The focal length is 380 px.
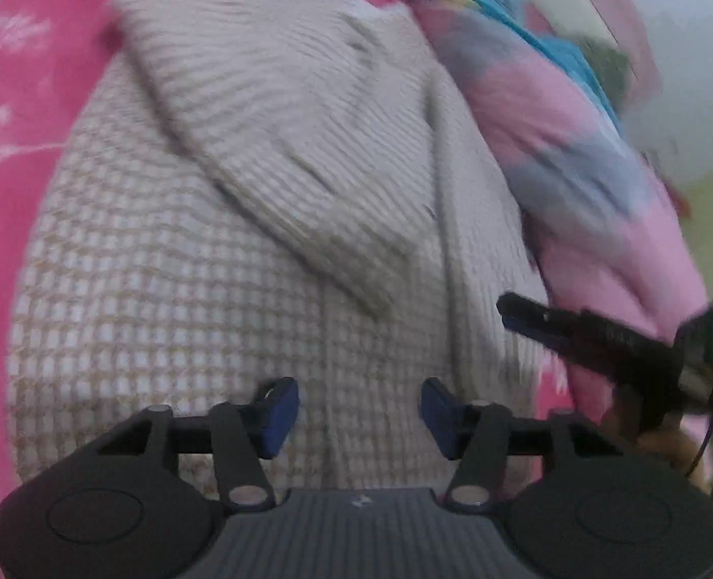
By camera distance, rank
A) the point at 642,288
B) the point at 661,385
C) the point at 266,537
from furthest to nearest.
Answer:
the point at 642,288
the point at 661,385
the point at 266,537

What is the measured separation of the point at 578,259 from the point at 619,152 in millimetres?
193

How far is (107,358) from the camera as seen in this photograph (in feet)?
0.554

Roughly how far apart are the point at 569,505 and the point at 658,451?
0.239 m

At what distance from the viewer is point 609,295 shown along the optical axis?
43.9 cm

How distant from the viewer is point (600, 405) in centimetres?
42.1

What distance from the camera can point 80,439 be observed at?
0.471 ft

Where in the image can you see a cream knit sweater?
(235, 235)

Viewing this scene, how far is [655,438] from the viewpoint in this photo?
0.192 m

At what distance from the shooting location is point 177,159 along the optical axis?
0.791 ft

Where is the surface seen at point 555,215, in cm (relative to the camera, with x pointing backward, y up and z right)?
(-48.2, 10.8, 28.5)

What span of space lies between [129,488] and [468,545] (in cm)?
6.1

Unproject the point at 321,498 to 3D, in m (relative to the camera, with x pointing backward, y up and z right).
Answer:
(-0.060, -0.037, -0.006)

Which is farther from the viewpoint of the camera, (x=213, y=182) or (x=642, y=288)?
(x=642, y=288)

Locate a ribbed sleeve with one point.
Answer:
(276, 119)

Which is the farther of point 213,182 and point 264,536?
point 213,182

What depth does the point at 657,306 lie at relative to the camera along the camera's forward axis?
44.3 centimetres

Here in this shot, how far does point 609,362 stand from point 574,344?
0.096ft

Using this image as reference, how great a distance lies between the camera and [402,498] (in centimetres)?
6.0
